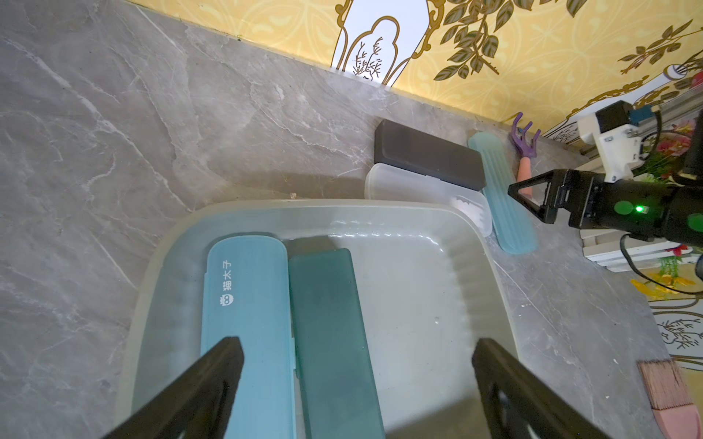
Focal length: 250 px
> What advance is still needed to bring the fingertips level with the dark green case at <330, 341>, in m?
0.099m along the approach axis.
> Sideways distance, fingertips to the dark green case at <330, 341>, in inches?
Estimate: 0.9in to the left.
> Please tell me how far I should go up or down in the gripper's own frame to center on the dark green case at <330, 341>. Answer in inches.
Move 4.9in down.
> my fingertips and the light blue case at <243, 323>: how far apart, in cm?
My estimate: 16.6cm.
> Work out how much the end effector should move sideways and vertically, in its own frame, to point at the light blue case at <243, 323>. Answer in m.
It's 0.099m to the left and 0.095m down.
